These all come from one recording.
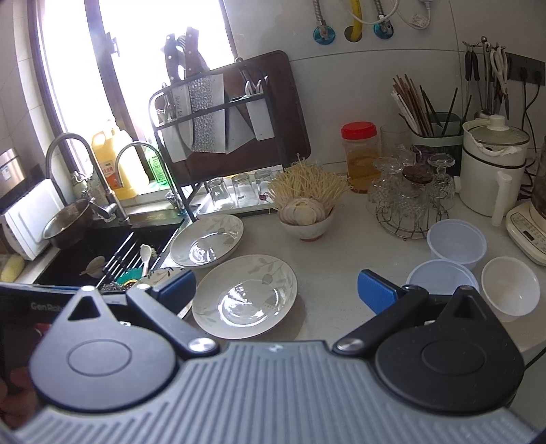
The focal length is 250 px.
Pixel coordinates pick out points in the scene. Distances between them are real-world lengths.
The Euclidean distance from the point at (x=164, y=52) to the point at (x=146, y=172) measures 62.8 cm.
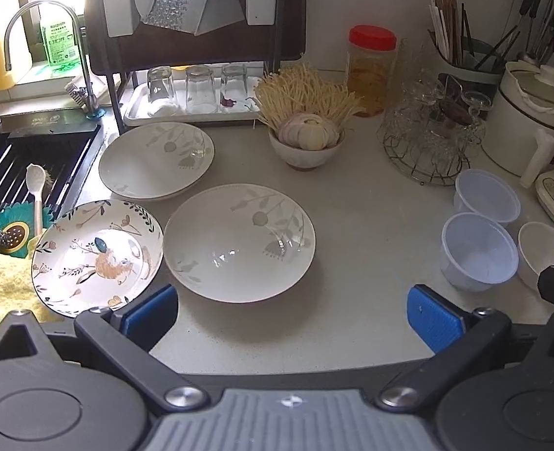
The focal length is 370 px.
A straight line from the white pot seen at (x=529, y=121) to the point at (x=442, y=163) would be 19.5 cm long.
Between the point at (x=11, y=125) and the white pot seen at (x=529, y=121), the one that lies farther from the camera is the point at (x=11, y=125).
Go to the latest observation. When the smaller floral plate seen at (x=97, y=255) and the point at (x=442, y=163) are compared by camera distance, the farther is the point at (x=442, y=163).
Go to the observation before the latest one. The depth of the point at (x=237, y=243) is 51.2 cm.
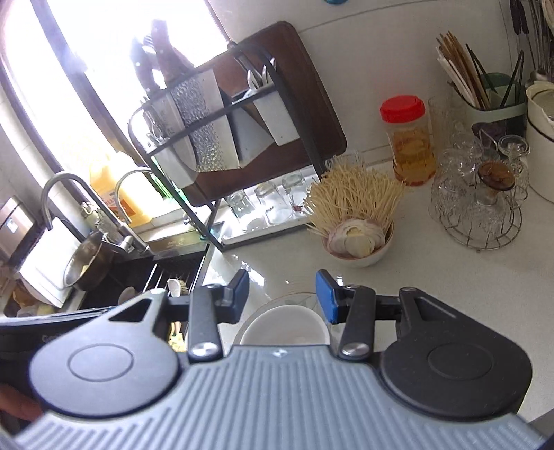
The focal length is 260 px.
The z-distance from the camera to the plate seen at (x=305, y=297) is 35.3 cm.
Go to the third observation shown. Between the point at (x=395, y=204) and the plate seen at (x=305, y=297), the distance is 19.5 cm.
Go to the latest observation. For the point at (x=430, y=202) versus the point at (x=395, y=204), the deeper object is the point at (x=430, y=202).
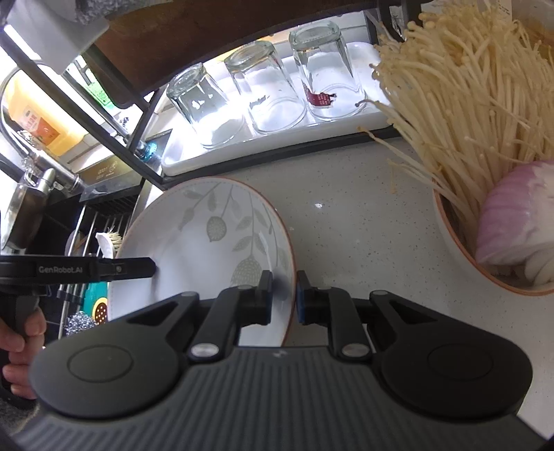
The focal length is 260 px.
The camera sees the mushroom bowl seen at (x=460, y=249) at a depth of 9.3 cm.
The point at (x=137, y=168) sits 24.7 cm from the camera.
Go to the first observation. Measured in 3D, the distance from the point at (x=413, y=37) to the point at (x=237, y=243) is 67.5 cm.
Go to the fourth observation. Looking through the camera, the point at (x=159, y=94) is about 27.7 cm away.
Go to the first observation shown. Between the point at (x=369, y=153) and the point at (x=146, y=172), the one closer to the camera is the point at (x=369, y=153).
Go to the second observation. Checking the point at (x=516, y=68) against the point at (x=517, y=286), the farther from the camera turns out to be the point at (x=516, y=68).
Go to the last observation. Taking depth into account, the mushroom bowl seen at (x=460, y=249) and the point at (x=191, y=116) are 29.1 cm apart.
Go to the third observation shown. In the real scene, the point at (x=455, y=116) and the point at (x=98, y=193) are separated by 105.9 cm, point to point.
